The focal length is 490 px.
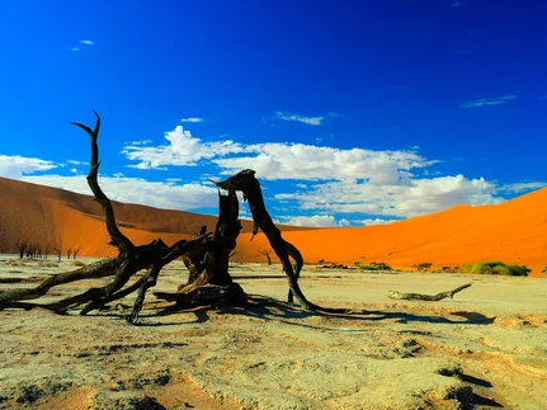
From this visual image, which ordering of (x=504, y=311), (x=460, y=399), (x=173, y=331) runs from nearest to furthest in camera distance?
1. (x=460, y=399)
2. (x=173, y=331)
3. (x=504, y=311)

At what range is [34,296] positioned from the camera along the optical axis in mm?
7117

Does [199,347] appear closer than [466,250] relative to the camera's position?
Yes

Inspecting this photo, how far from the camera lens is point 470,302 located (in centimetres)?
1039

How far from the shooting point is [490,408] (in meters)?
3.40

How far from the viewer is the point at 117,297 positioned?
715cm

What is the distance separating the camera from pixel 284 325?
6.44 meters

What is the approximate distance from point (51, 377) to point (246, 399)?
143 cm

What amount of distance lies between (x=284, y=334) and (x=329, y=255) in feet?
162

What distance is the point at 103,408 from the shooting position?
114 inches

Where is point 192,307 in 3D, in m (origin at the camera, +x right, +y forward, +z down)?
(-1.29, 7.66, 1.63)

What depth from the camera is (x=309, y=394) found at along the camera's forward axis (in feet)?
11.4

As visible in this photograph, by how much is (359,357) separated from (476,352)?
56.1 inches

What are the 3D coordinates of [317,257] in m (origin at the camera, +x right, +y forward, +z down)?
(4.96, 54.52, 5.84)

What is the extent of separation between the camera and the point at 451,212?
216 ft

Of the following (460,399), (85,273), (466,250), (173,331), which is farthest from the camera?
(466,250)

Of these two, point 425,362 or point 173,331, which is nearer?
point 425,362

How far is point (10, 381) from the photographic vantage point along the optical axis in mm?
3370

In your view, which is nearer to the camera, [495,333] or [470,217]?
[495,333]

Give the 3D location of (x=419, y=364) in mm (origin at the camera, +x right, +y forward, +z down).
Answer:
(1284, 4306, 1409)

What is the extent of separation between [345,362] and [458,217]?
198ft

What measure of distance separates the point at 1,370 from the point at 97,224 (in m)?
69.4

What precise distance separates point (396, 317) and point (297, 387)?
4348 mm
